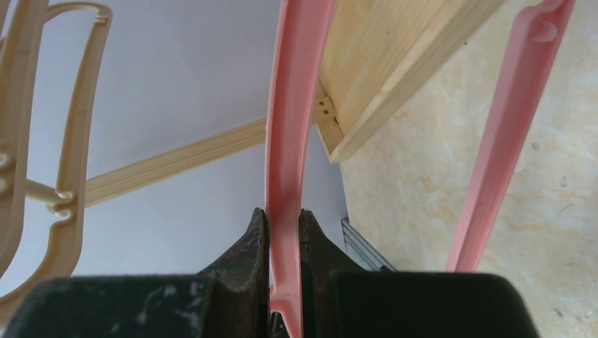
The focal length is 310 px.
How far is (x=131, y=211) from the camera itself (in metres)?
0.678

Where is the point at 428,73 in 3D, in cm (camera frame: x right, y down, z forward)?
(15.4, -11.6, 36.2)

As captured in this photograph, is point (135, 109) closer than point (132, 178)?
No

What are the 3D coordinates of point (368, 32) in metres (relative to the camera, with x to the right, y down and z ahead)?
(0.106, -0.212, 0.463)

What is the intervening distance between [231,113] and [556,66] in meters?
0.576

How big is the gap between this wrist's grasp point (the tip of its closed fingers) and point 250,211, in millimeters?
644

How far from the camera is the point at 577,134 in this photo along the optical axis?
0.243m

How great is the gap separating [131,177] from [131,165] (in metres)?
0.024

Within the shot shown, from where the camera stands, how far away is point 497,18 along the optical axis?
27.4 centimetres

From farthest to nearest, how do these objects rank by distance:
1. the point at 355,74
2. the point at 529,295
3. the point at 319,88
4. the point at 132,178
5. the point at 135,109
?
the point at 319,88
the point at 135,109
the point at 132,178
the point at 355,74
the point at 529,295

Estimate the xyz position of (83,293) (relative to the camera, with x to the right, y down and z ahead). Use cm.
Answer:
(-2.3, 1.3, 3.2)

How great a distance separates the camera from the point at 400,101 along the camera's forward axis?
1.370ft

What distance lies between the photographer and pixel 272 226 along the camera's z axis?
11.4 cm

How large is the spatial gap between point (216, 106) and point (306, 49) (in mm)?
605

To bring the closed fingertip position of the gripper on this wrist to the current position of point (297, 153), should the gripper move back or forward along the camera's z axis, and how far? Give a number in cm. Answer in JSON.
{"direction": "back", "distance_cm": 2.6}

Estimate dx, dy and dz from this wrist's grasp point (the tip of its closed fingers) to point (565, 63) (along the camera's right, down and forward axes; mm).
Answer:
(212, -105, 86)

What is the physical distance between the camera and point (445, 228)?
443 mm

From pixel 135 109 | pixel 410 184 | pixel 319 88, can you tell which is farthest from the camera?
pixel 319 88

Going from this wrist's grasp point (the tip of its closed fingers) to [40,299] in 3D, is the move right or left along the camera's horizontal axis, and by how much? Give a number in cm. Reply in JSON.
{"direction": "left", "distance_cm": 2.4}

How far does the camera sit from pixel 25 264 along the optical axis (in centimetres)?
62.5

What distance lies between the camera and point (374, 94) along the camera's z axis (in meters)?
0.501

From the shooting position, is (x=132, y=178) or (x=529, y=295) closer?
(x=529, y=295)

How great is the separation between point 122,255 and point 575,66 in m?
0.822

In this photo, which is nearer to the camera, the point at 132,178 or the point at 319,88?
the point at 132,178

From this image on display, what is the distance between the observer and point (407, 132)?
45.7 centimetres

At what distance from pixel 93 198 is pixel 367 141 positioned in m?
0.524

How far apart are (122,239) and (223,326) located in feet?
2.547
